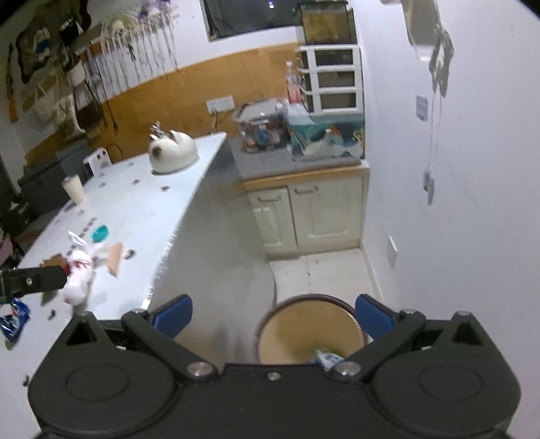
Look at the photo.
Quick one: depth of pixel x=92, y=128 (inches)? 56 inches
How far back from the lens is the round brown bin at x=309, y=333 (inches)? 25 inches
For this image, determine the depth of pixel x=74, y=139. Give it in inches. 56 inches
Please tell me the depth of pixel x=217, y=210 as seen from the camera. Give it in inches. 27 inches
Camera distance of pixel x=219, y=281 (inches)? 24 inches
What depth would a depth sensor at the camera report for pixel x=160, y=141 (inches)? 27 inches
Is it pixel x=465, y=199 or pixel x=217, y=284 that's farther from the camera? Pixel x=217, y=284
